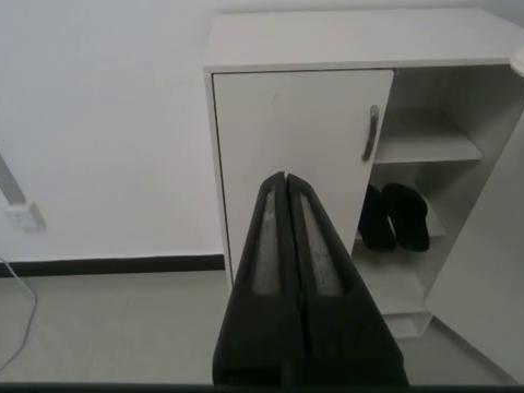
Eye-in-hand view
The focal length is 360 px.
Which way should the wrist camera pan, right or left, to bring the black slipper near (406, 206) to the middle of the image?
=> Right.
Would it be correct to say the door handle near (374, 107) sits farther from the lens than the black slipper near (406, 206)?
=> No.
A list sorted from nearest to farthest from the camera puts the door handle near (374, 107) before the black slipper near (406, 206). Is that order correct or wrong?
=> Correct.
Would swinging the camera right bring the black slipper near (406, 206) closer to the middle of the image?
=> Yes.
